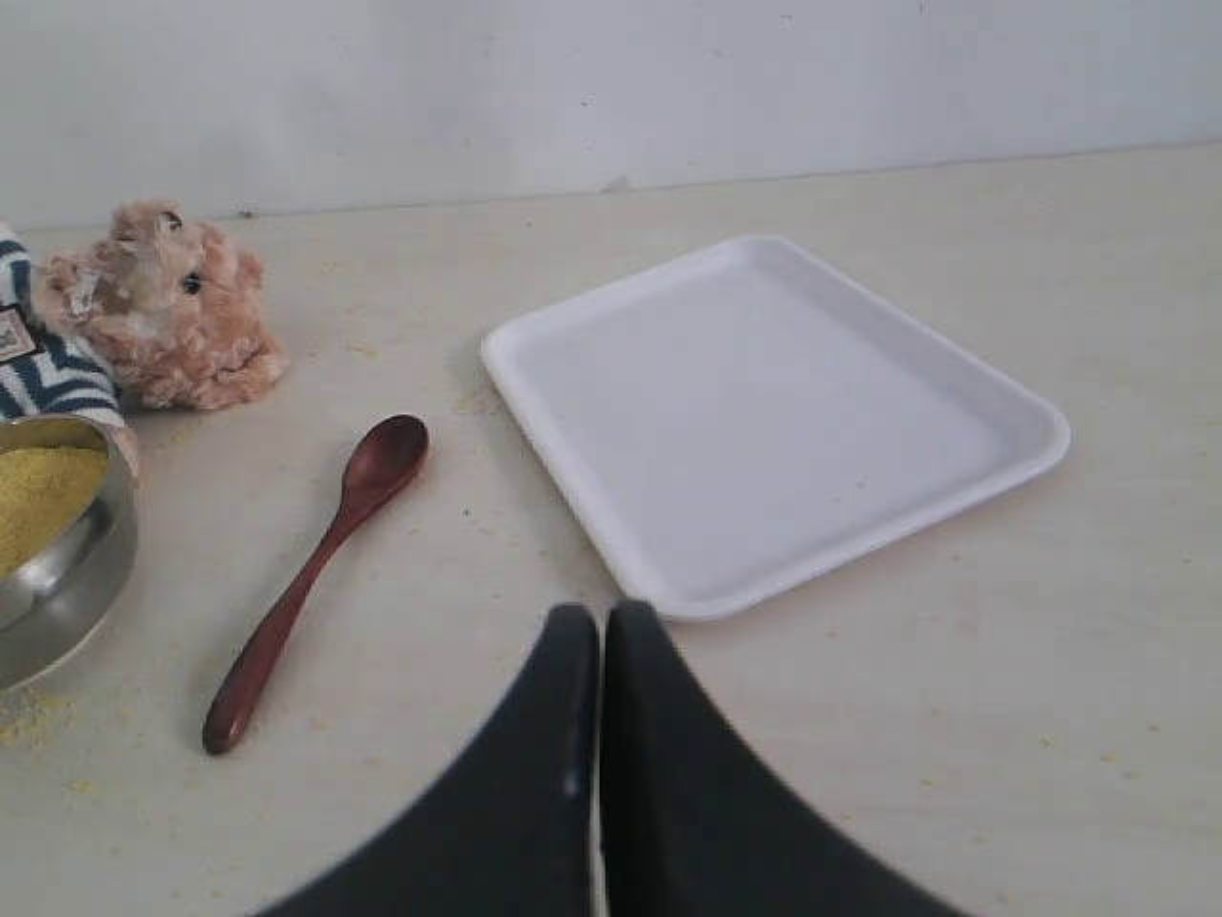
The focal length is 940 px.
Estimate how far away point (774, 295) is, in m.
0.532
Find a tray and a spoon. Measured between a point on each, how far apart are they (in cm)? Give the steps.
Tray: at (739, 419), depth ≈ 44.5 cm
Spoon: at (392, 449), depth ≈ 45.8 cm
Gap in the image plane ≈ 16.8 cm
Depth gap = 45.8 - 44.5 = 1.3 cm
Total distance = sqrt(gap in the image plane^2 + depth gap^2) = sqrt(16.8^2 + 1.3^2) = 16.9 cm
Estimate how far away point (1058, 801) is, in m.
0.275
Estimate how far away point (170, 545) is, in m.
0.450
